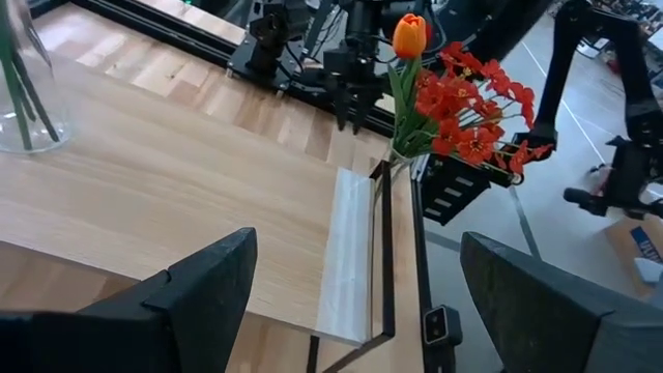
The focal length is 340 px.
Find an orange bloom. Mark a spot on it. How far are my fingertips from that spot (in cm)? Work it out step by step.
Where the fingertips would meet: at (364, 247), depth ≈ 11.0 cm
Orange bloom: at (408, 42), depth ≈ 35.9 cm
Ahead = object depth - fingertip depth = 35.9 - 11.0 = 24.9 cm
Right of the fingertips ≈ 7.0 cm
Down from the fingertips ≈ -17.6 cm
Distance = √(ahead² + right² + down²) = √(24.9² + 7.0² + (-17.6)²) = 31.3 cm
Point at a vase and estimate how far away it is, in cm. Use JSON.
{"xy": [35, 130], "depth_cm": 26.2}
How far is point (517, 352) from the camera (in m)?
0.081
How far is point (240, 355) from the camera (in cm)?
36.6
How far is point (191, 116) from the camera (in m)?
0.352
